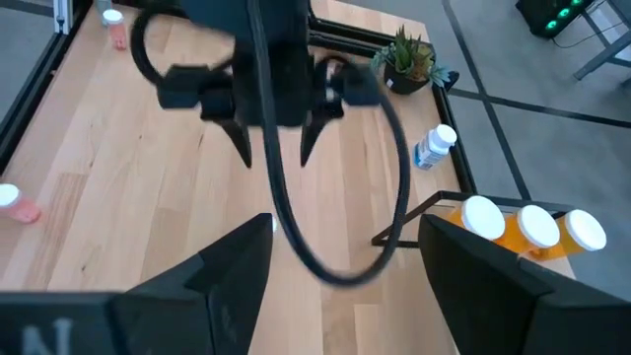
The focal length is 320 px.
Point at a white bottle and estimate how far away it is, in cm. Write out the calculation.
Position in the image: (432, 147)
Endpoints: (416, 164), (451, 129)
Apparent size = √((451 − 416)² + (164 − 129)²) = 49 px
Actual size ≈ 9.0 cm
Depth = focal length × actual size ÷ apparent size = 320 × 9.0 ÷ 49 = 58.8 cm
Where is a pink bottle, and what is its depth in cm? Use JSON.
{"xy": [18, 207], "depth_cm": 35.7}
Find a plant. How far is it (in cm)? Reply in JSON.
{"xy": [408, 54], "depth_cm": 62.1}
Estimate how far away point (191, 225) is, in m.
0.44
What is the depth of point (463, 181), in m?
0.61
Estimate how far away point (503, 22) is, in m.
3.04
